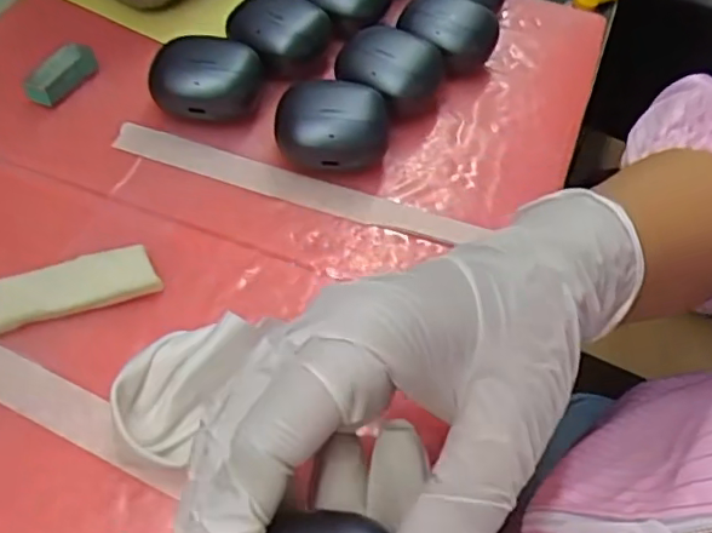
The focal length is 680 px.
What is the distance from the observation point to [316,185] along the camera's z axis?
1.116ft

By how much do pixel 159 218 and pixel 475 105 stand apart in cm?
18.6

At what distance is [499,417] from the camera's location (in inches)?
6.68

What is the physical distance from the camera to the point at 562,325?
0.19m

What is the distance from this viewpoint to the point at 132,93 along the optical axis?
1.216ft

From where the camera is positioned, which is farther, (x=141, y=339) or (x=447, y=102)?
(x=447, y=102)

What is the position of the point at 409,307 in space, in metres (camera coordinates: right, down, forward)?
(0.014, 0.011, 0.179)

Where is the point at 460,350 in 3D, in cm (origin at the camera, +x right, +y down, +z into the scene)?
(2.7, 2.2, 17.7)

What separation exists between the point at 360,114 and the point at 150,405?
0.543 feet

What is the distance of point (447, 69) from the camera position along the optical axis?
386 millimetres

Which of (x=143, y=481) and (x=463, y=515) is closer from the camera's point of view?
(x=463, y=515)

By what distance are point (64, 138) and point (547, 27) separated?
0.29 meters

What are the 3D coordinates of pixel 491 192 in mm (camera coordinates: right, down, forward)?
(69, -38, 347)

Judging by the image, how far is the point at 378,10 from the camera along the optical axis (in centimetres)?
40.2

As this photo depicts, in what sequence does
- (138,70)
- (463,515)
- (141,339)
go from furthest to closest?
(138,70) → (141,339) → (463,515)

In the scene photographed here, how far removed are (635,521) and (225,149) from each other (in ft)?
0.84

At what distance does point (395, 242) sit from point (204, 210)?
0.09 m

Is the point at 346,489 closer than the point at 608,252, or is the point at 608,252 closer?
the point at 346,489

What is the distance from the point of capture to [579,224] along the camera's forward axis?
22.9 centimetres

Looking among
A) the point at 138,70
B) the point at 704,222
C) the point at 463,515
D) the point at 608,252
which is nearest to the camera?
the point at 463,515

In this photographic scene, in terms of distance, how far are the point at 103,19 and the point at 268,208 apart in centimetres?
17.9

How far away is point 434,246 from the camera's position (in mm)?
321

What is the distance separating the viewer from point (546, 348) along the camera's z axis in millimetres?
184
